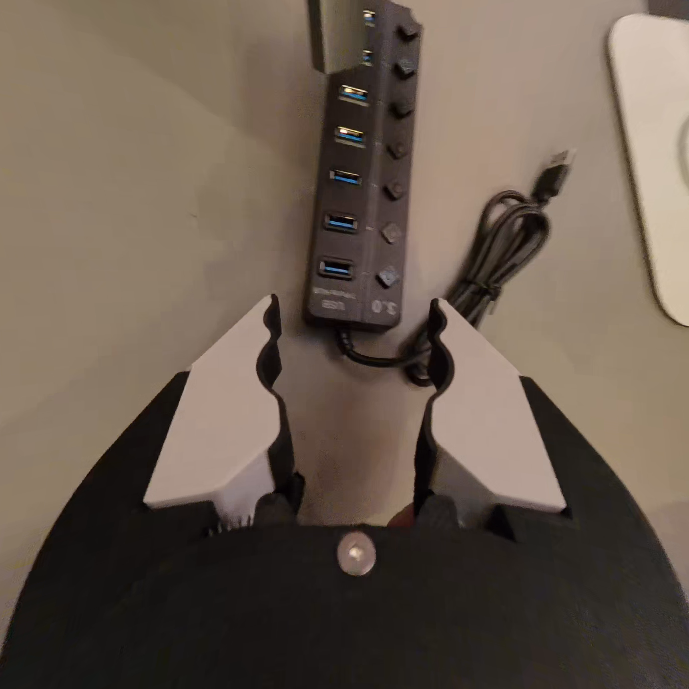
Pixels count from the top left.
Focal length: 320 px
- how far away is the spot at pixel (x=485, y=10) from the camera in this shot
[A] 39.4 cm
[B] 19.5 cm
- B
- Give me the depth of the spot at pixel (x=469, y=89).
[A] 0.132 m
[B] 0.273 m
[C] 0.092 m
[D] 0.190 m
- D
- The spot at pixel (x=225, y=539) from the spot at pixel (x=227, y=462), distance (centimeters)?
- 1.8 cm
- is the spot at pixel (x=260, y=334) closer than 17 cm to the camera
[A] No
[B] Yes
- B
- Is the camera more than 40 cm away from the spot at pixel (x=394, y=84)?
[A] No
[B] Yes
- A
